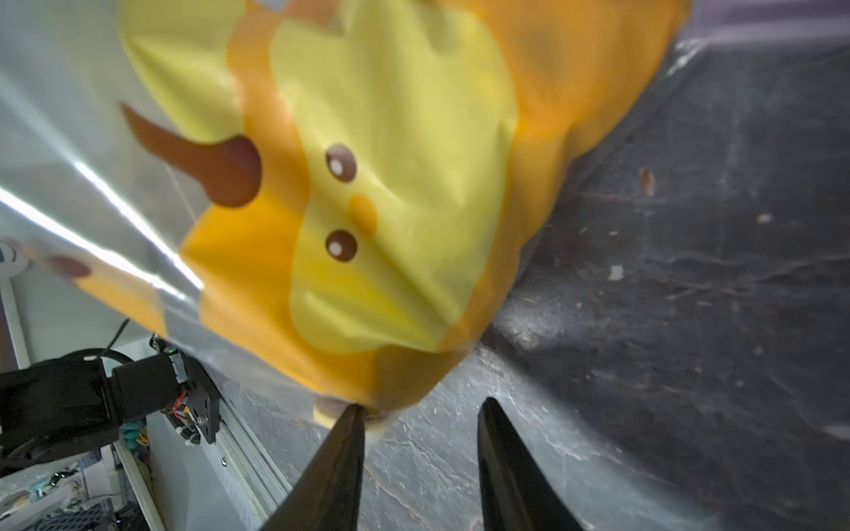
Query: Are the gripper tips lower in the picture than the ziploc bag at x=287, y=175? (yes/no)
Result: yes
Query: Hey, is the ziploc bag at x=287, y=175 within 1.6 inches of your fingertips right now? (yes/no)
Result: no
